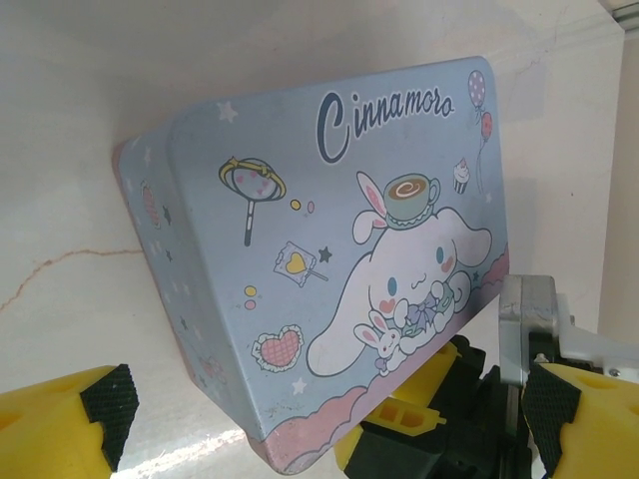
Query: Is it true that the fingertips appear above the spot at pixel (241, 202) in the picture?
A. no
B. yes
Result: A
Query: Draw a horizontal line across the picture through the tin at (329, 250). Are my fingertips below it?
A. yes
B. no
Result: A
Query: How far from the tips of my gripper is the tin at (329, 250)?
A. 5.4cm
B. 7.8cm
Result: A
